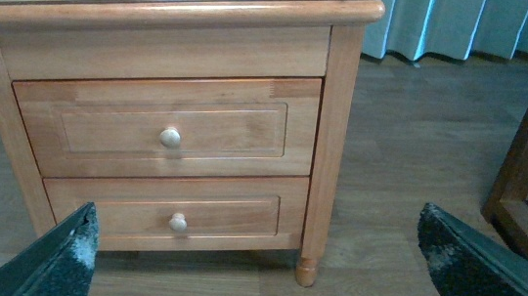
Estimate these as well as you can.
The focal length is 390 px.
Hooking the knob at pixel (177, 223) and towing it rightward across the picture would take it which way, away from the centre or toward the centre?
toward the centre
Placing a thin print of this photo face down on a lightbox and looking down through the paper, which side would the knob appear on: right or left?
right
